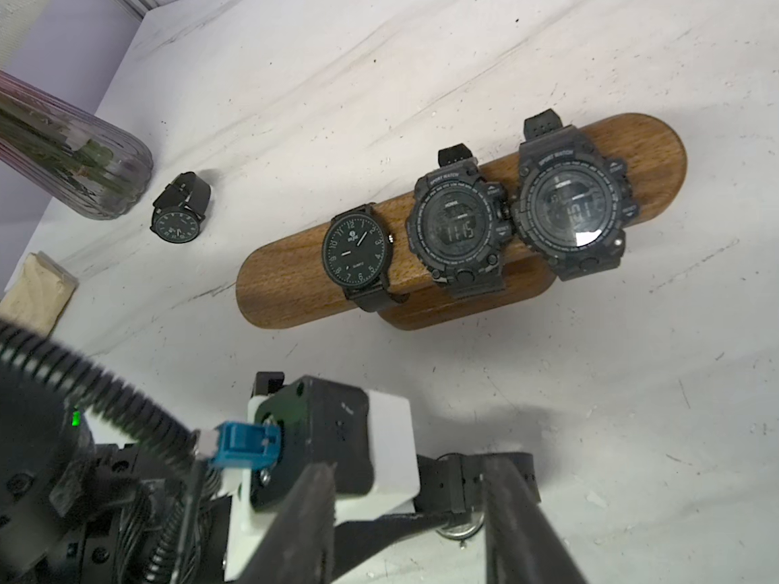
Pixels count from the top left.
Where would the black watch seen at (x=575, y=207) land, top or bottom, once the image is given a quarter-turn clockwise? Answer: Bottom.
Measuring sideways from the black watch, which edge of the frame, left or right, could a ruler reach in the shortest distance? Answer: Right.
